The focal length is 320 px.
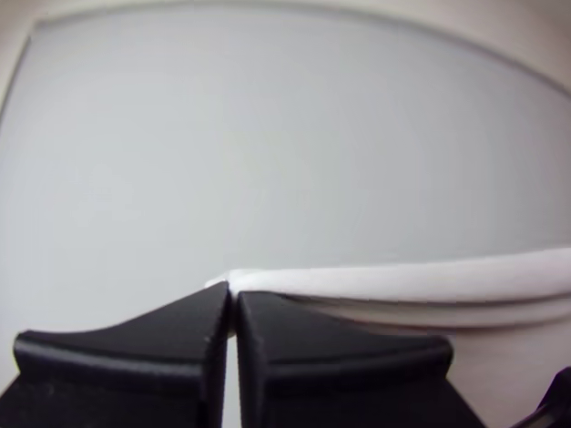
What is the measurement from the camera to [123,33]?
0.531 m

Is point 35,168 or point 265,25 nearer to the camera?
point 35,168

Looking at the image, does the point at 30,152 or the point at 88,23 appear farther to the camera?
the point at 88,23

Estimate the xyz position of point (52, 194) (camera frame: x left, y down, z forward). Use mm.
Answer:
(426, -35, 466)

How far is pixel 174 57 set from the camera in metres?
0.533

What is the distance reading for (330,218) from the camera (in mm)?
520

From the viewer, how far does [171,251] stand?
0.481 meters

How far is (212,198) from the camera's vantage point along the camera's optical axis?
50.1 cm

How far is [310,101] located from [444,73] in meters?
0.358

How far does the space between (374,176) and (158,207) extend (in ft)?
1.228

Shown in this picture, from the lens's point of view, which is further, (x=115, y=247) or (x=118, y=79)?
(x=118, y=79)

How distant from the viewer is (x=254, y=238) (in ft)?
1.636

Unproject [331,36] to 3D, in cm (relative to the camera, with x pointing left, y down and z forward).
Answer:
(-10.8, -36.7, 58.2)

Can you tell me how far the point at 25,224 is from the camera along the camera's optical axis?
0.450m

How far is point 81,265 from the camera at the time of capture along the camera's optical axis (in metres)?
0.456

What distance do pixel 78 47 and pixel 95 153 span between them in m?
0.285

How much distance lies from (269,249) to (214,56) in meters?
0.377

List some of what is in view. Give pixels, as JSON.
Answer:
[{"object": "shirt", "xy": [525, 283]}]
